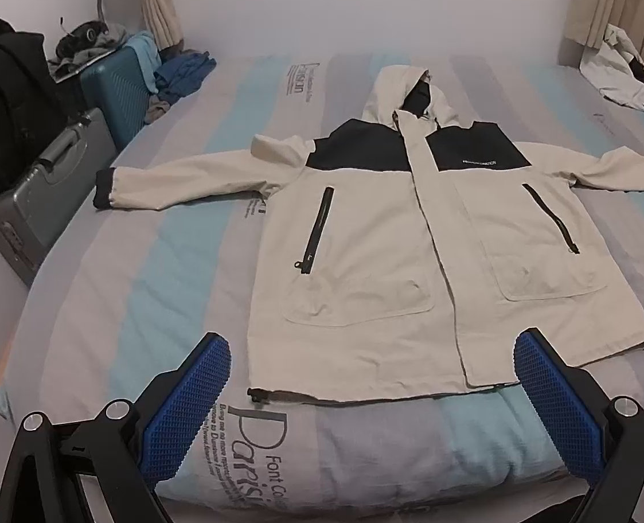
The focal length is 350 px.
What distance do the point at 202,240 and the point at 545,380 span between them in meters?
0.577

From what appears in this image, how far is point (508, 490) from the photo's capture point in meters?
0.350

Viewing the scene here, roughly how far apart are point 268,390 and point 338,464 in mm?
113

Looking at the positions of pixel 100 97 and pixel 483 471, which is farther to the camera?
pixel 100 97

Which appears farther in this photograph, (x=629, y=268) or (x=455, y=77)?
(x=455, y=77)

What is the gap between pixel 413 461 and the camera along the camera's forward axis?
1.114 ft

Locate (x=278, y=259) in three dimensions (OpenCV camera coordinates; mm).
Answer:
(-66, -3, 529)

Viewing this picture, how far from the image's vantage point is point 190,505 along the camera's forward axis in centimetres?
37.8

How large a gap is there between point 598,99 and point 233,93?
1.339m

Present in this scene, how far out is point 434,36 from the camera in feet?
3.689

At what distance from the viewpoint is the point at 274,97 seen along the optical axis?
3.288 ft

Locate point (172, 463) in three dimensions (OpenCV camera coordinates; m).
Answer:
(-0.042, 0.054, 0.078)

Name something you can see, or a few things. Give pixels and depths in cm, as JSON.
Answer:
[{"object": "striped bed", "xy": [145, 277], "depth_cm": 53.8}, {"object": "cream hooded jacket", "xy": [420, 254], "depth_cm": 51.8}]

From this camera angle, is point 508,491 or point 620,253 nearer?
point 508,491

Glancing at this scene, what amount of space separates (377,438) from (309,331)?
0.526 ft

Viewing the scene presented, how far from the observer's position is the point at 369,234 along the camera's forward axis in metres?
0.549

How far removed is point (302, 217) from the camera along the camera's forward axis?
0.583 meters

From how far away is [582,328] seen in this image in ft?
1.305
